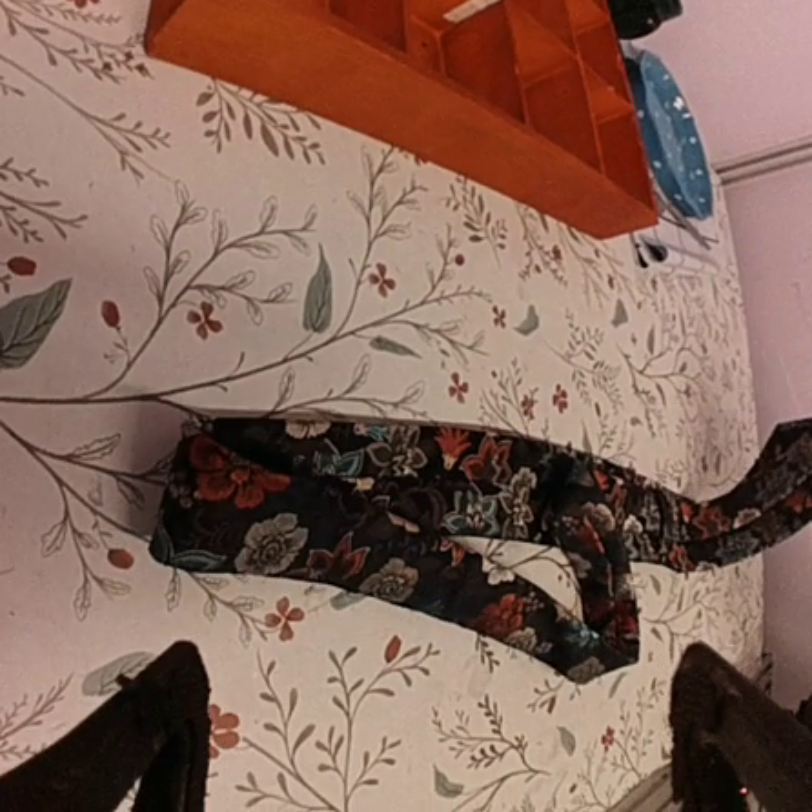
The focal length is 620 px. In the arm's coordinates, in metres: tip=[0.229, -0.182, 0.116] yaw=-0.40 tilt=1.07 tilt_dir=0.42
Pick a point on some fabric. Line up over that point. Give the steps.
Fabric: at (354, 507)
Where the gripper would land: (150, 602)
Error right in the picture ~ 0.063 m
Error up in the picture ~ 0.032 m
Picture right, in the arm's axes = (cos(yaw), sin(yaw)) = (cos(-0.40), sin(-0.40)) = (0.921, -0.389)
Picture up, in the arm's axes = (-sin(yaw), cos(yaw)) = (0.389, 0.921)
Move = error right * picture right + error up * picture up = 0.063 * (0.921, -0.389) + 0.032 * (0.389, 0.921) = (0.070, 0.005) m
Goal = tip + move = (0.229, -0.182) + (0.070, 0.005) = (0.299, -0.177) m
Length of the move = sqrt(0.070**2 + 0.005**2) = 0.070 m
Already lined up (within 0.02 m)? 0.070 >= 0.02, so no
